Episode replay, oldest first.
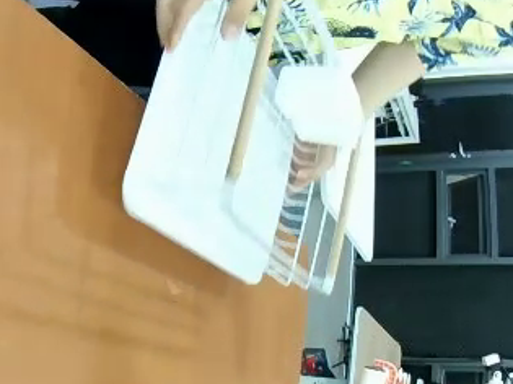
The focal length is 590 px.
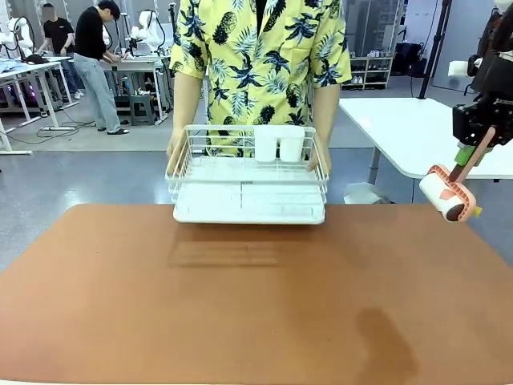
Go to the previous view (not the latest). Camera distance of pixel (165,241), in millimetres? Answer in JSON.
{"value_mm": 776}
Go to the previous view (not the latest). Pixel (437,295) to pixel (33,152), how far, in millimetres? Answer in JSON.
{"value_mm": 3635}
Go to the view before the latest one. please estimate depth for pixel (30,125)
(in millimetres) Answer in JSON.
{"value_mm": 548}
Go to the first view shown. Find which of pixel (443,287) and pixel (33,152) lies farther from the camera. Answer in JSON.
{"value": "pixel (443,287)"}
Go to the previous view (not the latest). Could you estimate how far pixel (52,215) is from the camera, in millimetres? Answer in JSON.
{"value_mm": 570}
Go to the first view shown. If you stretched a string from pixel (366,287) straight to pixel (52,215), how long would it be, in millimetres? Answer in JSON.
{"value_mm": 3636}
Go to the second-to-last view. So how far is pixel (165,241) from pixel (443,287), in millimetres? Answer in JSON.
{"value_mm": 3380}
